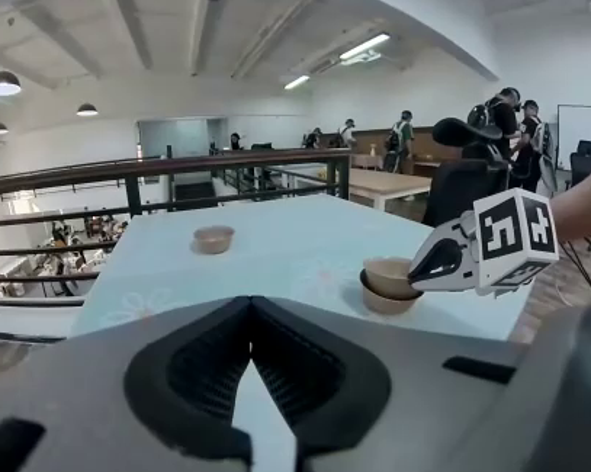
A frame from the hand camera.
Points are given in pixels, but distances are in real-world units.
I'd like to know the distance between pixel x=205, y=16 and pixel x=379, y=79.
Approx. 4.10m
Camera distance of pixel x=376, y=221?
Approx. 0.82m
Work out how far pixel x=82, y=76 is from the camera's viewpoint.
Approx. 2.84m
depth of pixel x=83, y=150
Approx. 3.58m
Can you tell how far pixel x=320, y=90 is from the camera?
Approx. 5.70m
How far into the scene is pixel x=205, y=16, counting from the camera?
Approx. 2.39m
From the camera, how far is pixel x=115, y=106?
Approx. 3.64m
Is pixel x=379, y=79 less than 2.3m out from the lens? Reply YES or NO.
NO
